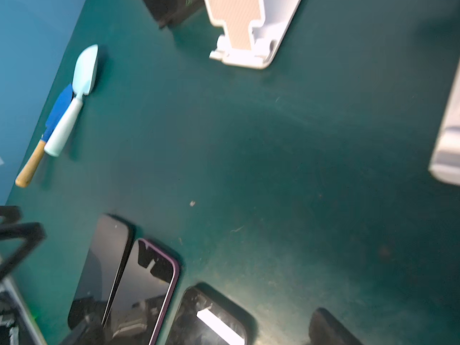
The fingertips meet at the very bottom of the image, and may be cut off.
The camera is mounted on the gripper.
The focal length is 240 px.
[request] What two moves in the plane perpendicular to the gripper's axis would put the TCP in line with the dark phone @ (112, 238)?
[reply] left 11.2cm, then down 10.9cm
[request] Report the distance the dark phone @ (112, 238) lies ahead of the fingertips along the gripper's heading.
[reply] 18.9cm
